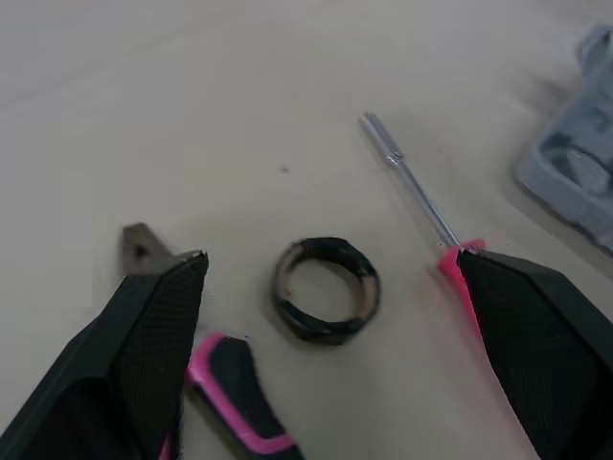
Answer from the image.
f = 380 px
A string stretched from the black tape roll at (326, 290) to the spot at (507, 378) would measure 79 mm.
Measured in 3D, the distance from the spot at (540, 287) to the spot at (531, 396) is 21 mm.
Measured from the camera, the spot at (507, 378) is 78 mm away.
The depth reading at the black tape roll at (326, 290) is 149 mm.
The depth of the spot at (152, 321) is 67 mm.
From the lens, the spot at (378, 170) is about 188 mm away.
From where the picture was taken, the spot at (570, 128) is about 213 mm away.
